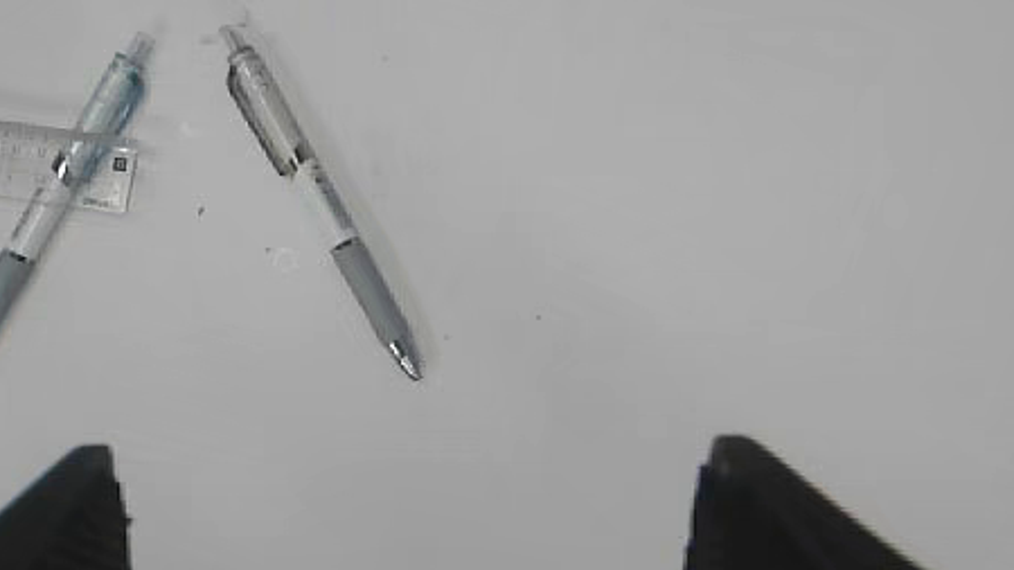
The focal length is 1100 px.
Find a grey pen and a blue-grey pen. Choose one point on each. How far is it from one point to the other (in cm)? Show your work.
Grey pen: at (260, 98), depth ≈ 40.8 cm
Blue-grey pen: at (120, 91), depth ≈ 41.5 cm
Offset across the image ≈ 5.3 cm
Depth offset = 41.5 - 40.8 = 0.7 cm
Total distance = sqrt(offset across the image^2 + depth offset^2) = sqrt(5.3^2 + 0.7^2) = 5.3 cm
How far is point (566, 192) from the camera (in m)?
0.402
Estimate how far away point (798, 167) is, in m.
0.394
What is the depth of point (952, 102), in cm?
39.1
